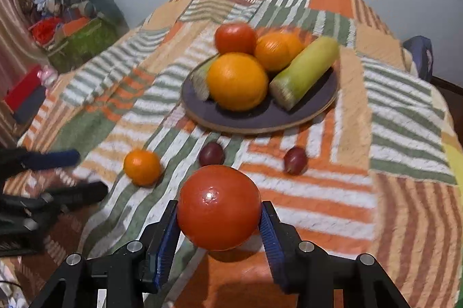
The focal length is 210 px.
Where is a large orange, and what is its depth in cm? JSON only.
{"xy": [236, 80], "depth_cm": 18.8}
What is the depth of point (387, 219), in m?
0.114
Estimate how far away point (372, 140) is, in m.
0.160
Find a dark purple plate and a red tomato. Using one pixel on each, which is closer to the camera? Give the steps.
Dark purple plate: at (267, 118), depth ≈ 20.3 cm
Red tomato: at (219, 209), depth ≈ 9.4 cm
Comparison: 9.4 < 20.3
Answer: red tomato
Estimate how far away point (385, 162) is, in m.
0.151
